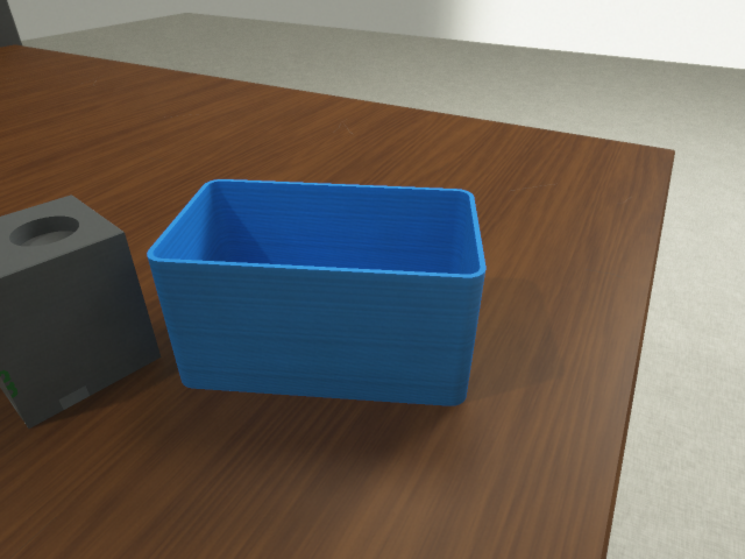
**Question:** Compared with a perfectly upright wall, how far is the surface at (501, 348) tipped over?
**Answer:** Approximately 90°.

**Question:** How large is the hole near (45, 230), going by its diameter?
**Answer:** Approximately 2.7 centimeters.

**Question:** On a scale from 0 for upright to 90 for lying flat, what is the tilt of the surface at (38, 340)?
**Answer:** Approximately 0°.

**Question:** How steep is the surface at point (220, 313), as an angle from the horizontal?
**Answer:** Approximately 90°.

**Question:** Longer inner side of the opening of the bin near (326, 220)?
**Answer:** Approximately 13.2 centimeters.

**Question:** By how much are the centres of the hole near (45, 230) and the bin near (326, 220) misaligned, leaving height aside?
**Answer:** Approximately 11.9 centimeters.

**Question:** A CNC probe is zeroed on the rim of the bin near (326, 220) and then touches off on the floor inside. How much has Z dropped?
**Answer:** Approximately 6.8 centimeters.

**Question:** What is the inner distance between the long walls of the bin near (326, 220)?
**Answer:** Approximately 7.6 centimeters.

